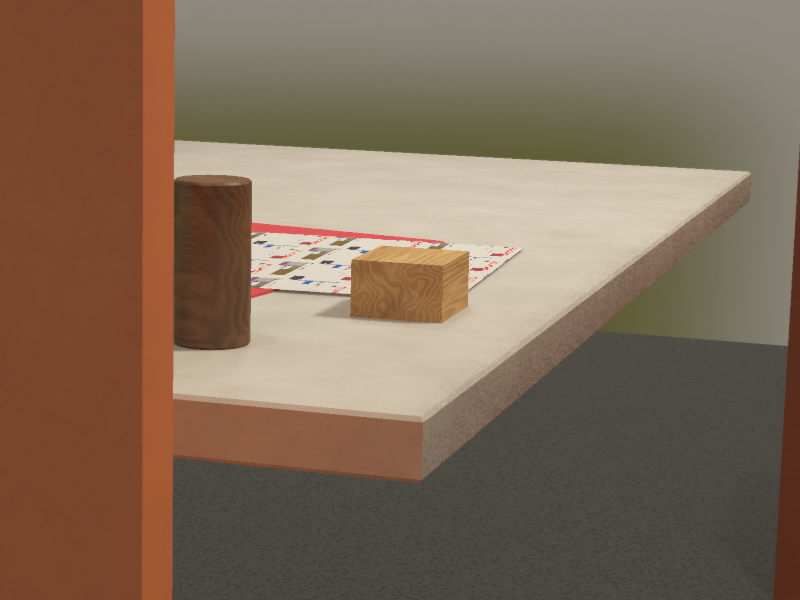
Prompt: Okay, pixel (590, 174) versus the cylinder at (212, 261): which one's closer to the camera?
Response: Measured from the camera, the closer of pixel (590, 174) and the cylinder at (212, 261) is the cylinder at (212, 261).

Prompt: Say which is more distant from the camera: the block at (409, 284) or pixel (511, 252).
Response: Comparing how far the block at (409, 284) and pixel (511, 252) are from the camera, the farther is pixel (511, 252).

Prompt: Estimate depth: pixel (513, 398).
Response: Looking through the camera, pixel (513, 398) is about 38.2 inches away.

